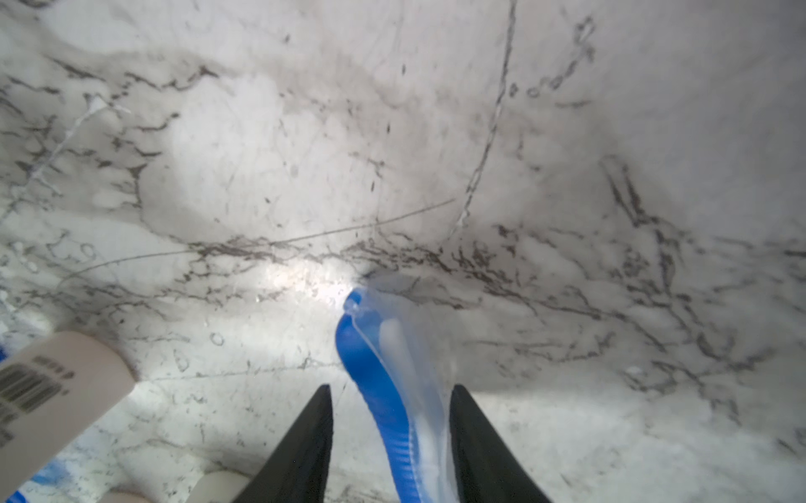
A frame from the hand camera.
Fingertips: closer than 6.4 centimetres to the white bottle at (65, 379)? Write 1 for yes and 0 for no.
0
